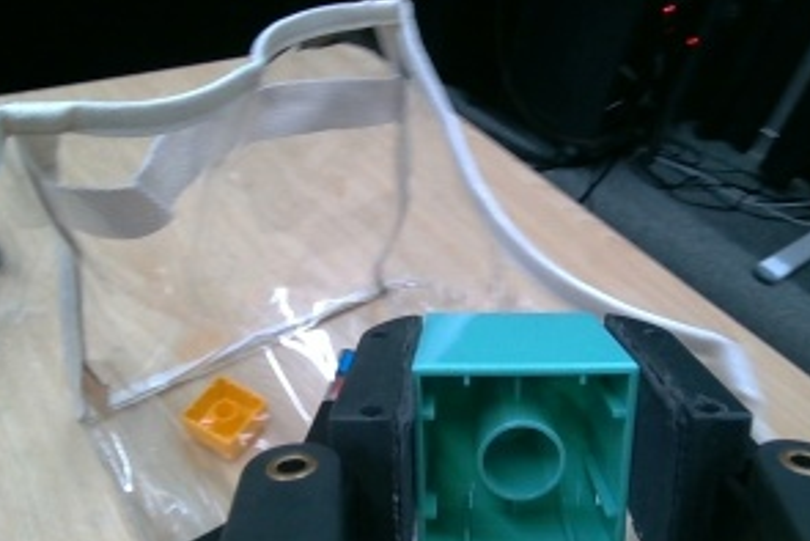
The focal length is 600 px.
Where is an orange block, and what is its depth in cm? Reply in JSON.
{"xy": [223, 418], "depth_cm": 31.7}
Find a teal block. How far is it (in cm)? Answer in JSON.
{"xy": [512, 465], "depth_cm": 9.0}
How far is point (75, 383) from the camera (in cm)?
29.1
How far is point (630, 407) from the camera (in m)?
0.084
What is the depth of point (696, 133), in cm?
211.5
